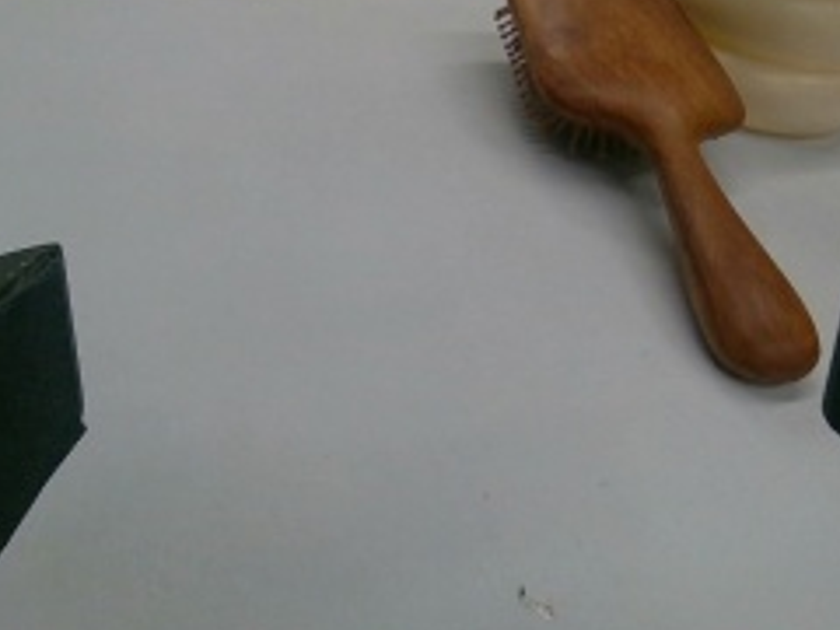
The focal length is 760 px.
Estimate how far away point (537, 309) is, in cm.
23.1
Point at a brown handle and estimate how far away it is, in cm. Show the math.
Pixel: (750, 309)
Edge pixels: (686, 288), (758, 245)
Apparent span = √((758 − 686)² + (288 − 245)²) = 84 px
Physical span ≈ 2.6 cm
Distance from the camera = focal length × physical span ÷ apparent span = 760 × 2.6 ÷ 84 = 23.5 cm
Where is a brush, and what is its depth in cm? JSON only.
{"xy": [621, 75], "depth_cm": 29.0}
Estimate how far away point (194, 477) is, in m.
0.167
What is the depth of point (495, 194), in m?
0.282
